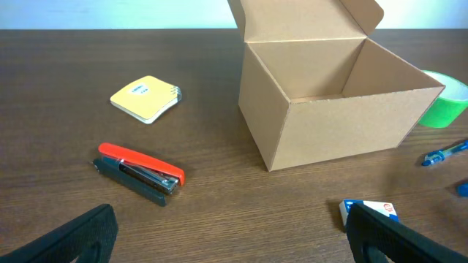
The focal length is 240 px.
Query: After rotating this photo by 360 degrees, is the red stapler to the left or right of the tape roll?
Result: left
Query: Counting pixel columns from the left edge, does the tape roll come before the middle column?
Result: no
Query: After rotating the image 180 degrees, would the tape roll be shown higher than the red stapler?
Result: no
